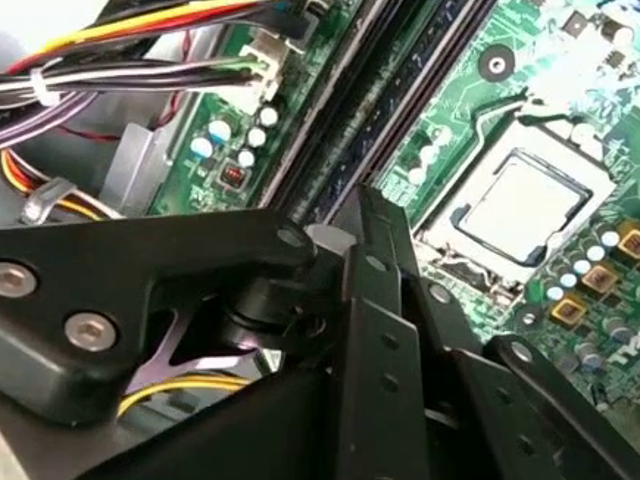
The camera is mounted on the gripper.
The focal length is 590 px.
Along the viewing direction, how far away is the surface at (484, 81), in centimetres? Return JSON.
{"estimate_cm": 19.5}
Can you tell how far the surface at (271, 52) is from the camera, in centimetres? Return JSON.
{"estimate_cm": 17.8}
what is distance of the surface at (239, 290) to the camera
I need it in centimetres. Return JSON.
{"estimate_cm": 11.1}
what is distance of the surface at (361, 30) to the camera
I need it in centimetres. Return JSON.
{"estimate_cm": 18.2}
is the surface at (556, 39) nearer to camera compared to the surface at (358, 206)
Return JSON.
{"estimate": false}
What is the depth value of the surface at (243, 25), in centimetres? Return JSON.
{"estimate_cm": 19.0}
